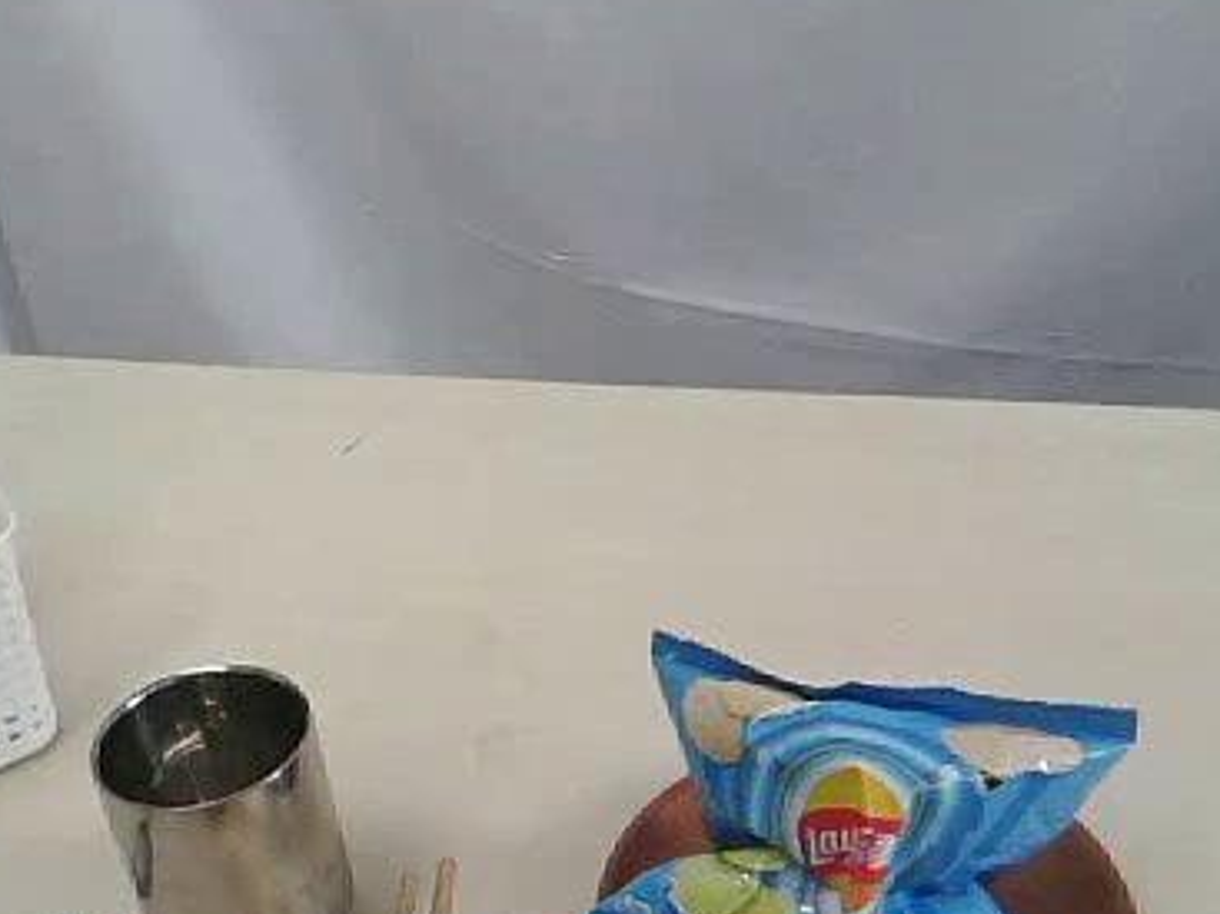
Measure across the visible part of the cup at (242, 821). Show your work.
Physical size ≈ 6.3 cm
Endpoints: (120, 851), (329, 800)
Size in the image = sqrt((329 - 120)^2 + (851 - 800)^2) = 215 px
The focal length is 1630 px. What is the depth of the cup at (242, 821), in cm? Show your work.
Distance = focal length * physical size / size in the image = 1630 * 6.3 / 215 = 47.8 cm
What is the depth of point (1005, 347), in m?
0.976
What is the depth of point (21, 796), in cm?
59.9
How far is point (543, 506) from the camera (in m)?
0.706
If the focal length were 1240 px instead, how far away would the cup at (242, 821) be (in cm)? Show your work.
Distance = focal length * physical size / size in the image = 1240 * 6.3 / 215 = 36.3 cm
